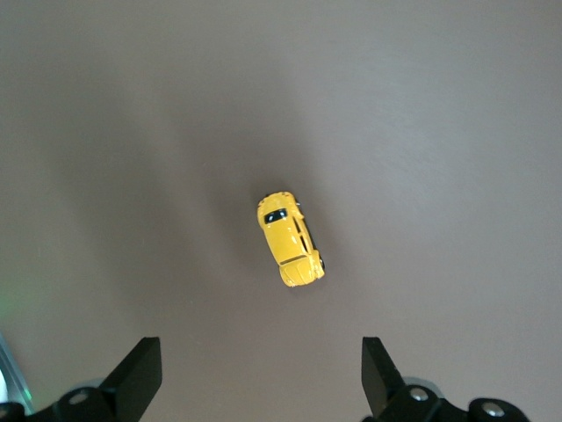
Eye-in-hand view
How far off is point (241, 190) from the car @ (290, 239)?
About 8.4 centimeters
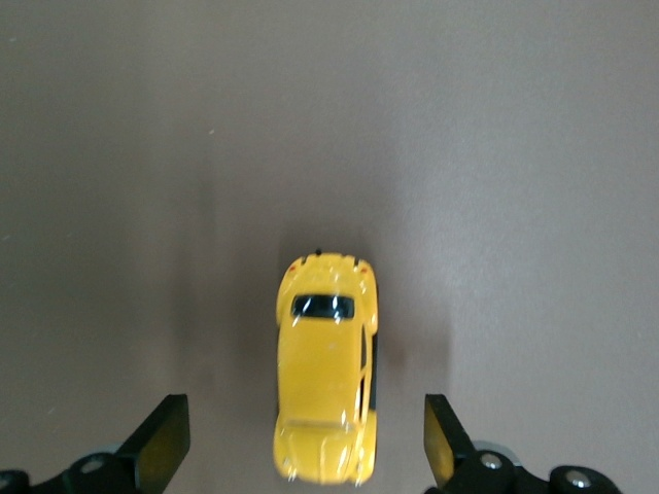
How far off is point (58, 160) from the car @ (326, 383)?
About 17.8 centimeters
